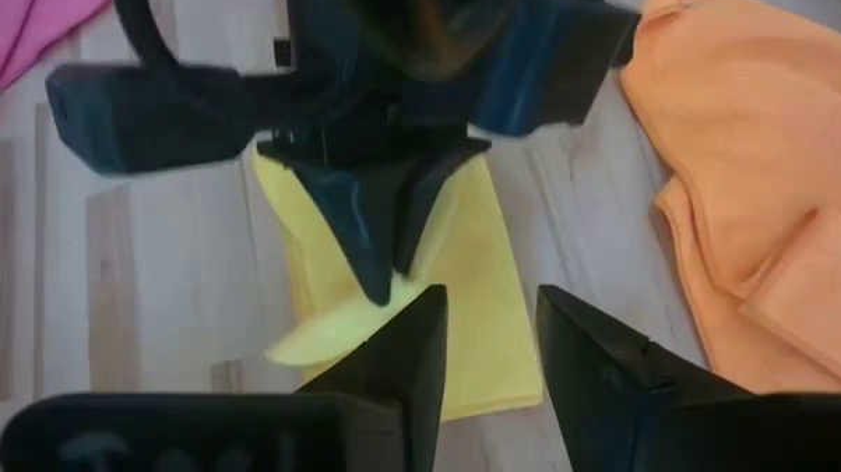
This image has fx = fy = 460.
To slide the orange cloth towel at column 752, row 87 toward the centre of the photo, which side of it should I push, left or right?
right
If you covered the left half of this photo with your hand, would most of the orange cloth towel at column 752, row 87 still be visible?
yes
